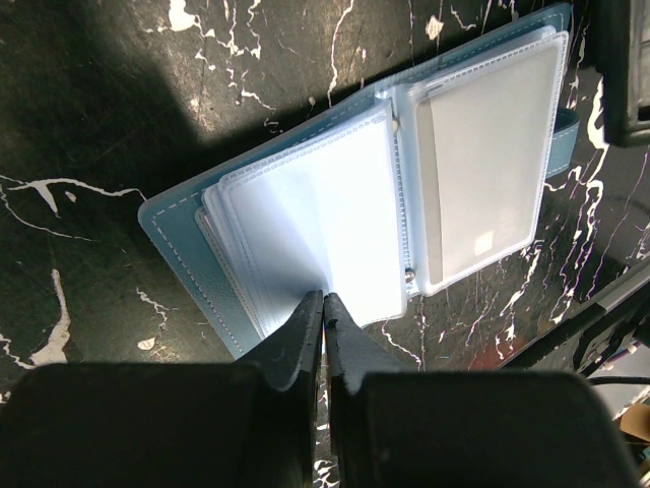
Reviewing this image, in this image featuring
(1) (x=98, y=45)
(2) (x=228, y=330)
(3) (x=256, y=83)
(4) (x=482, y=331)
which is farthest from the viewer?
(4) (x=482, y=331)

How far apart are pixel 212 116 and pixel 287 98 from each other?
0.022 m

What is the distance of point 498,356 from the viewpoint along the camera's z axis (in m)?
0.295

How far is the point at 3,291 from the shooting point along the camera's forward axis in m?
0.099

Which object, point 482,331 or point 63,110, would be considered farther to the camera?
point 482,331

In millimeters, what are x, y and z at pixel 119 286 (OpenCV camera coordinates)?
(-60, 11, 114)

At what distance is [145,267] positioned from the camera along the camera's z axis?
11.6cm

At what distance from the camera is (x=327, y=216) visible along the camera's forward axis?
0.407 ft

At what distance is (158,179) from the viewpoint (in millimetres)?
104

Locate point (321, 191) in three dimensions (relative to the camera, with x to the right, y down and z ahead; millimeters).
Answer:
(-1, -17, 118)

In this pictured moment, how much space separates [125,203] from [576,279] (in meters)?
0.309

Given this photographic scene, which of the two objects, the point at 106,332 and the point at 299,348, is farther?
the point at 106,332

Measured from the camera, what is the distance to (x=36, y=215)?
0.094 meters

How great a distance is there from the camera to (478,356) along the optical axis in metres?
0.276

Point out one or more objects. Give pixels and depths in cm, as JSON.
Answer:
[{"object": "open blue card holder", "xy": [305, 204], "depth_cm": 11.8}]

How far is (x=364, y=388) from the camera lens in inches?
1.38

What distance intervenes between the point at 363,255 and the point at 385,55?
0.214 feet

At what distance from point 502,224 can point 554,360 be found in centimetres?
25.2
